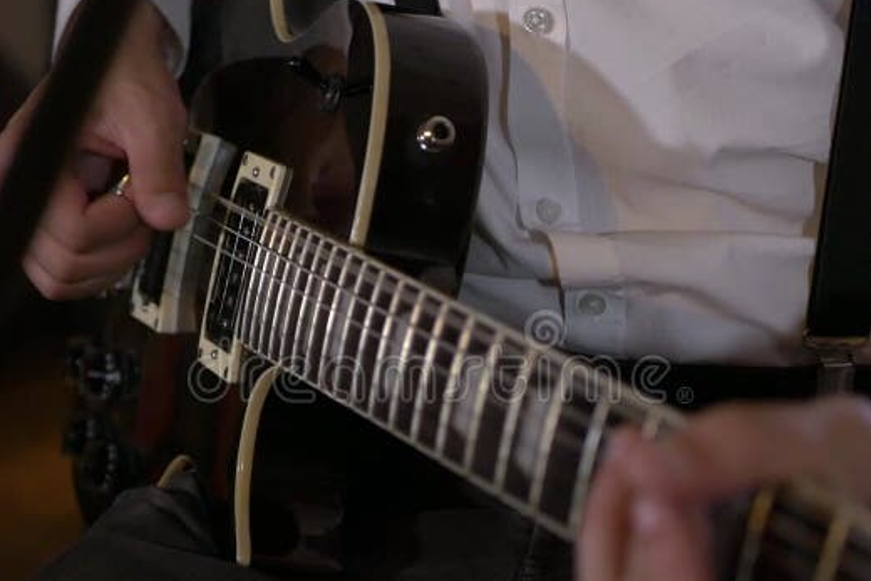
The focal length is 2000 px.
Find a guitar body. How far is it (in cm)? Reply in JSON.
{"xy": [342, 179], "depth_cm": 96.9}
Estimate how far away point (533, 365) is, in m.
0.778
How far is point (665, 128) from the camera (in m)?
0.985
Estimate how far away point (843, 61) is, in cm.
95.4
